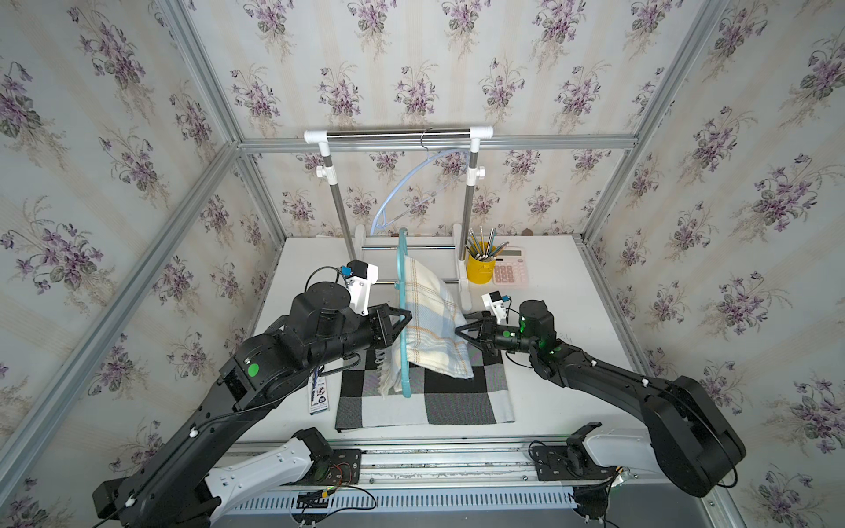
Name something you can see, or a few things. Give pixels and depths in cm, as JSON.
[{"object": "pencils in cup", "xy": [481, 250], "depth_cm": 106.5}]
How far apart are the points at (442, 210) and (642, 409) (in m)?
0.868
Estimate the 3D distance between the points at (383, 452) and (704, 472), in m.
0.616
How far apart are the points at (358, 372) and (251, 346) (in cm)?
51.4
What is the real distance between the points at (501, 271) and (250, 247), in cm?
85.2
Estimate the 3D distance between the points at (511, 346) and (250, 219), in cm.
90.9
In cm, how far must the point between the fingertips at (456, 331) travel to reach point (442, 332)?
6.3
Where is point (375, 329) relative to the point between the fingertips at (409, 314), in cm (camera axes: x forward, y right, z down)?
-9.0, -4.8, 0.9
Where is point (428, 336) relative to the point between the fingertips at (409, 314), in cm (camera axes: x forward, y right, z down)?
8.5, 3.7, 5.8
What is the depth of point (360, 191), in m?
1.134
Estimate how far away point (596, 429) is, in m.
0.660
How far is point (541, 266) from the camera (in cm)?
113.7
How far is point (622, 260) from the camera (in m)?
1.094
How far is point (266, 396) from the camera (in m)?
0.383
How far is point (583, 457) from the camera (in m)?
0.655
